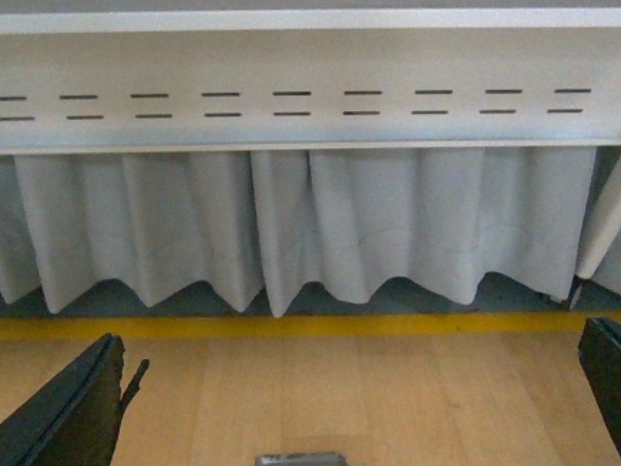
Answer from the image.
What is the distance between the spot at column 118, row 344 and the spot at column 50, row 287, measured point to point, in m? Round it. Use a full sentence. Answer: Between the spot at column 118, row 344 and the spot at column 50, row 287, the distance is 0.82 m.
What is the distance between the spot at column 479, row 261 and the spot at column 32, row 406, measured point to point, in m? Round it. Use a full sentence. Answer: Between the spot at column 479, row 261 and the spot at column 32, row 406, the distance is 0.88 m.
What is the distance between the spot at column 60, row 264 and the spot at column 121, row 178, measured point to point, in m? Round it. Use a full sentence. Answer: Between the spot at column 60, row 264 and the spot at column 121, row 178, the distance is 0.16 m.
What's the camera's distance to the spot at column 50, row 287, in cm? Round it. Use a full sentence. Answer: The distance from the camera to the spot at column 50, row 287 is 84 cm.
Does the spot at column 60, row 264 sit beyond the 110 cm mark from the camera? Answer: No.
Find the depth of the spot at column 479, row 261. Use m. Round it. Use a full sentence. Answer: The range from the camera to the spot at column 479, row 261 is 0.90 m.
